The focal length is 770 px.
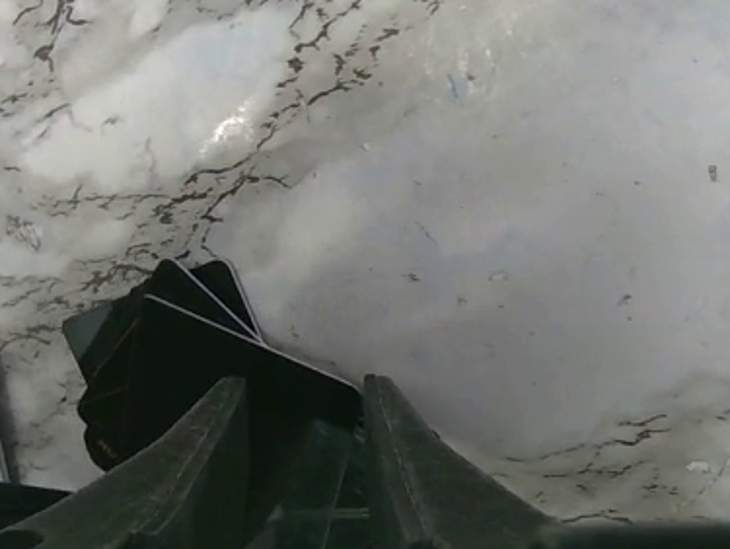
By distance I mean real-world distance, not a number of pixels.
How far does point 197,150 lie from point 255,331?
3.9cm

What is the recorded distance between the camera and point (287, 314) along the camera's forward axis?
0.509 feet

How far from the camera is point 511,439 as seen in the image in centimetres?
14.2

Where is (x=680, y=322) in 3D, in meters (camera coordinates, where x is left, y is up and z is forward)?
(-0.051, -0.008, 0.125)

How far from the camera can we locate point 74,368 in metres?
0.185

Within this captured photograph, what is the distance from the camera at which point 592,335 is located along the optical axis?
131 millimetres

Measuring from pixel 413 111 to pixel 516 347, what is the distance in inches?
1.78

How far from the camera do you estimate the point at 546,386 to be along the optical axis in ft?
0.449

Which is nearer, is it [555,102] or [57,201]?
[555,102]

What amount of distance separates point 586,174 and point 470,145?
0.065ft

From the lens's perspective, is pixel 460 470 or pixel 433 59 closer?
pixel 460 470

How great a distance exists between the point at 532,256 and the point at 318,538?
7.7 cm

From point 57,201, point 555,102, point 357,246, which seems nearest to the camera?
point 555,102

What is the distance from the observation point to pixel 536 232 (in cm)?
13.0

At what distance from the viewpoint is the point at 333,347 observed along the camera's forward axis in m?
0.153

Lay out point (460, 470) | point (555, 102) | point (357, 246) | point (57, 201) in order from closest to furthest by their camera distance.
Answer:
point (460, 470)
point (555, 102)
point (357, 246)
point (57, 201)

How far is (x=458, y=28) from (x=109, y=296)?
0.099m

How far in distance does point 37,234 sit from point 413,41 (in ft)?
0.335

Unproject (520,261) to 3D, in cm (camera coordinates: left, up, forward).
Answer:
(-2.7, 0.2, 13.3)

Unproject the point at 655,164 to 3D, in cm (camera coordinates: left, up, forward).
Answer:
(-4.5, 1.7, 12.0)

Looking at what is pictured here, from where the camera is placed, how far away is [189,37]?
147mm

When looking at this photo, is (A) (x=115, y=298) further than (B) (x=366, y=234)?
Yes

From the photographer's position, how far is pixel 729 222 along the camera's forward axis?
0.118 m
